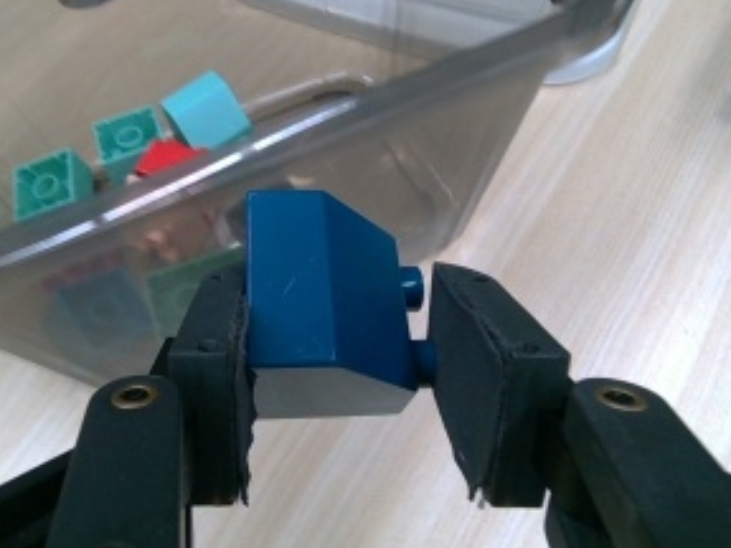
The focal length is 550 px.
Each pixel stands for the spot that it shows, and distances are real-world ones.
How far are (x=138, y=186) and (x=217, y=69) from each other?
0.225 metres

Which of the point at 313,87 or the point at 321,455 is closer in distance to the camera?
the point at 321,455

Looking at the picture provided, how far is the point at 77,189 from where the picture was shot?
0.248 metres

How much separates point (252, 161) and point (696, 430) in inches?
7.98

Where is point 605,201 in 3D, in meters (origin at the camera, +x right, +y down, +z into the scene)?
(0.112, -0.034, 0.275)

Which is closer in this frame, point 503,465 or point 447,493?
point 503,465

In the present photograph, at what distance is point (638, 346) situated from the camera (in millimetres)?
242

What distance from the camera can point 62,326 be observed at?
0.159m

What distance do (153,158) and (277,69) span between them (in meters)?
0.107

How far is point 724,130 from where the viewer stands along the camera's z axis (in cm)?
29.6

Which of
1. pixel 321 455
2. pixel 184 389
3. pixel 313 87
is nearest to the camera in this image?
pixel 184 389

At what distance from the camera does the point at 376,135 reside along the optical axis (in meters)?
0.131

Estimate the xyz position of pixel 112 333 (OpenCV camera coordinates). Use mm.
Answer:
(-85, 20, 176)

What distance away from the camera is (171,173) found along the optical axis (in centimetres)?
12.0

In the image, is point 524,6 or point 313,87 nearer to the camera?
point 524,6

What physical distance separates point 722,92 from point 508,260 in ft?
0.505

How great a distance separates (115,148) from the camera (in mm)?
267

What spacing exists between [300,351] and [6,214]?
0.227 meters

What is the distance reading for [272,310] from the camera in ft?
0.282

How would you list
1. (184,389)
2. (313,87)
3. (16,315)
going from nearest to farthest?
(184,389) < (16,315) < (313,87)

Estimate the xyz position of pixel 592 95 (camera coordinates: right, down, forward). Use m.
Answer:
(0.118, -0.094, 0.307)

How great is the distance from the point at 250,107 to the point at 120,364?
16.2cm

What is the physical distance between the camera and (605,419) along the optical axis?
69 millimetres
